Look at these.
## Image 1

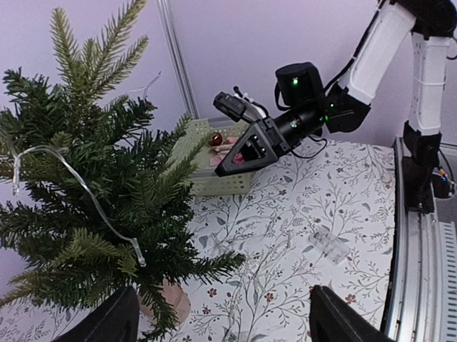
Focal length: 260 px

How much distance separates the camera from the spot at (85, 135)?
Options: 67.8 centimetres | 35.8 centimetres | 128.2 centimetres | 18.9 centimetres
18.9 centimetres

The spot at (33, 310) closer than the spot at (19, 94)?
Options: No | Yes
No

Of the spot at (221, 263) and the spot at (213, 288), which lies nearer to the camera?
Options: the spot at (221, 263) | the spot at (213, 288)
the spot at (221, 263)

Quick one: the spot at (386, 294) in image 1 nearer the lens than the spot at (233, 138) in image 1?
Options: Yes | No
Yes

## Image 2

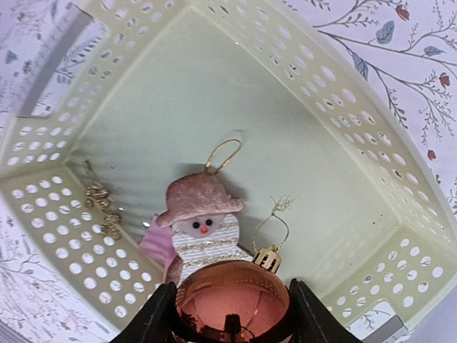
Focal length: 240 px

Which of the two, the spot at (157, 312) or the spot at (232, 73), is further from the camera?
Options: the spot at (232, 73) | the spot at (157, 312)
the spot at (232, 73)

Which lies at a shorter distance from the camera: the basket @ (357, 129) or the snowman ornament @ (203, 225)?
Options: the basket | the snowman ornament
the basket

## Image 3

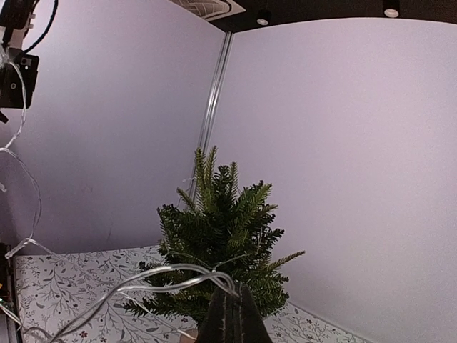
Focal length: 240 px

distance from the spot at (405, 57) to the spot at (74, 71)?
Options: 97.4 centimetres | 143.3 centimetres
97.4 centimetres

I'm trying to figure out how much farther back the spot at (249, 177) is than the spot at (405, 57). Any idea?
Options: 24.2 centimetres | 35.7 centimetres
35.7 centimetres

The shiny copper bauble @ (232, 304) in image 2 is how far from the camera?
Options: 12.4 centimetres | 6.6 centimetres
6.6 centimetres

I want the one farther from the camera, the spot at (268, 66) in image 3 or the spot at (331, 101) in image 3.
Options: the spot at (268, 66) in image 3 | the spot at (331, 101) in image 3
the spot at (268, 66) in image 3

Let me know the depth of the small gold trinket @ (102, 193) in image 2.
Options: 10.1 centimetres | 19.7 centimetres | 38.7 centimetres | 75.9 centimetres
19.7 centimetres

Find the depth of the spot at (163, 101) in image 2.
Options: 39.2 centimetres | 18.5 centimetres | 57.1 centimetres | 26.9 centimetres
18.5 centimetres

